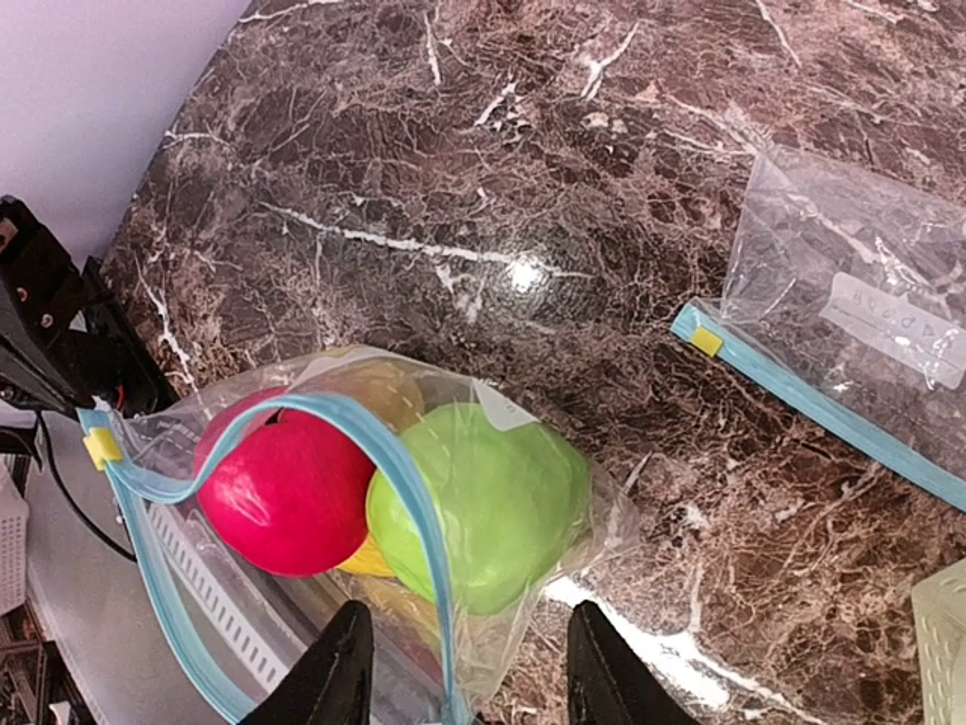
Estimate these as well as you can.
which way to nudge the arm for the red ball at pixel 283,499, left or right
left

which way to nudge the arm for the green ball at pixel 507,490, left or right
right

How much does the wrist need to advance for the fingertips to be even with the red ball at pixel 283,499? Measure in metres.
0.07 metres

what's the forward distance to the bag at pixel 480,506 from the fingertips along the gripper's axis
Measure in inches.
2 inches

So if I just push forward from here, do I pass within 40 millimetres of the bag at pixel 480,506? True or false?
true

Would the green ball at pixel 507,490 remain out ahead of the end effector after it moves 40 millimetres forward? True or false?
true

